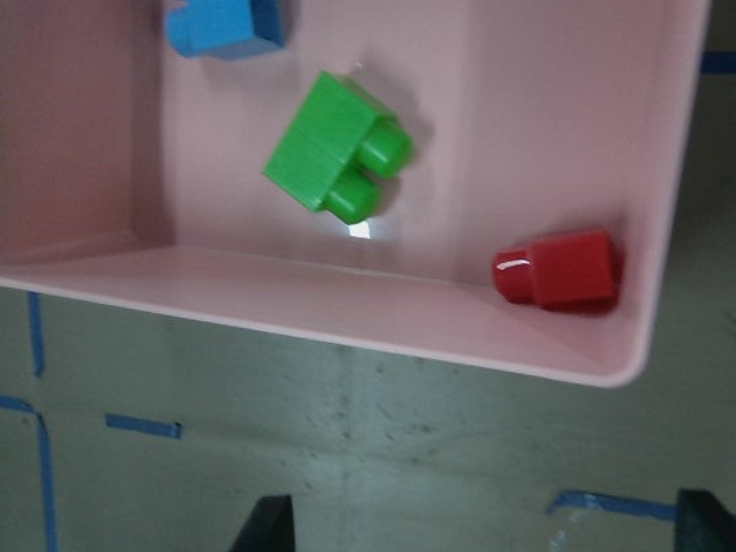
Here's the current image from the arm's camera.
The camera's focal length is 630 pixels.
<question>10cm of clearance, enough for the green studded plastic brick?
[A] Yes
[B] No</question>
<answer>A</answer>
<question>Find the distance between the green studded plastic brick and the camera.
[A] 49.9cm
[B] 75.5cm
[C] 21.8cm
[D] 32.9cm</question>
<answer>D</answer>
